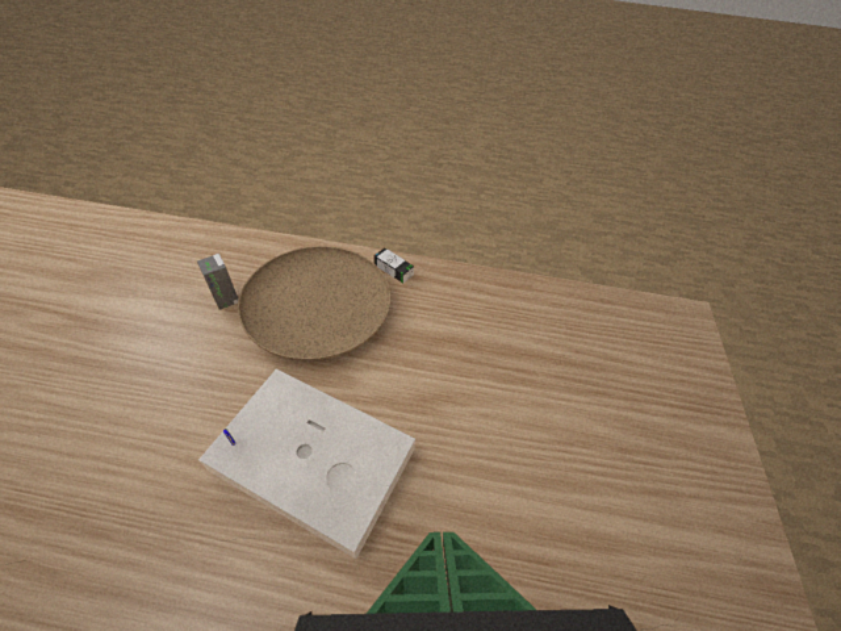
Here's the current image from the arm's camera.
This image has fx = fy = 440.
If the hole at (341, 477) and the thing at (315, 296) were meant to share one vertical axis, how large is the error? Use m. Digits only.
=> 0.23
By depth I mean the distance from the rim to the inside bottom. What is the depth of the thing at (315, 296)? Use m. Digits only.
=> 0.02
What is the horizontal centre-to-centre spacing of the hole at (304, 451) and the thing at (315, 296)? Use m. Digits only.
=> 0.20
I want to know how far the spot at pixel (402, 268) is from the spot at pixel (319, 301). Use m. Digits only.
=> 0.12
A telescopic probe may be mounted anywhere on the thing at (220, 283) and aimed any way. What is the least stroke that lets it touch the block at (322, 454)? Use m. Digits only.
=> 0.14
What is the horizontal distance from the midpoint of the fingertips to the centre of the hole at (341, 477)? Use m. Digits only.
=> 0.12
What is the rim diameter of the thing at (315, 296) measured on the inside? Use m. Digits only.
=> 0.18
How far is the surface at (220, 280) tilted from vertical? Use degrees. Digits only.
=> 0
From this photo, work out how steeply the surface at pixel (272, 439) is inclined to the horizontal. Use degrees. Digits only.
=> 0
